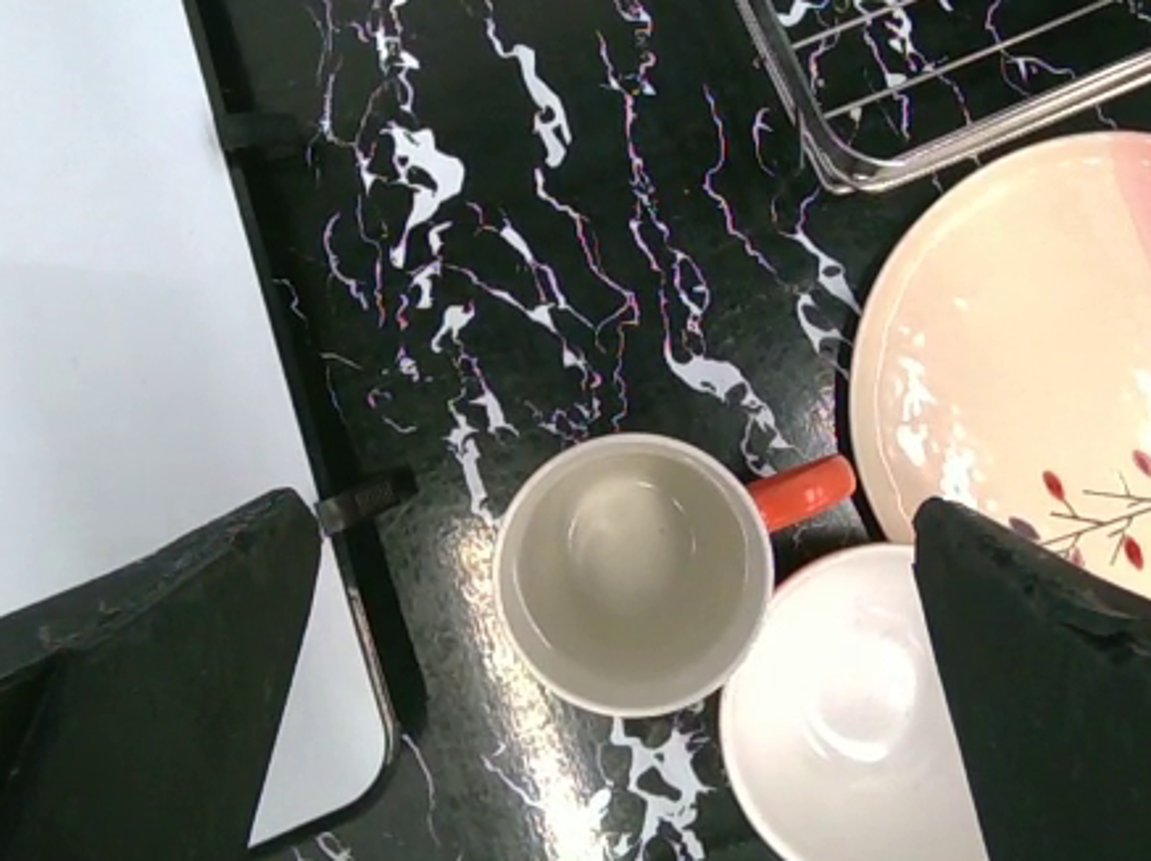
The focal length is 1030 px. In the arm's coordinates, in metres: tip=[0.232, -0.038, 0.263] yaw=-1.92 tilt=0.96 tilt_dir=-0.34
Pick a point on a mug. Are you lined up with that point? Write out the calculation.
Mug: pixel (633, 546)
Going straight down, the gripper lands at: (628, 494)
Gap right in the image ≈ 0.002 m
Gap up in the image ≈ -0.016 m
Image right, in the arm's axes = (cos(yaw), sin(yaw)) = (cos(-1.92), sin(-1.92)) = (-0.342, -0.940)
Image up, in the arm's axes = (-sin(yaw), cos(yaw)) = (0.940, -0.342)
Move = gap right × image right + gap up × image up = 0.002 × (-0.342, -0.940) + (-0.016) × (0.940, -0.342) = (-0.016, 0.004) m
Target = tip + move = (0.232, -0.038) + (-0.016, 0.004) = (0.216, -0.034) m
Distance to move = √((-0.016)² + 0.004²) = 0.016 m
Lined up (within 0.02 m)? 0.016 < 0.02, so yes
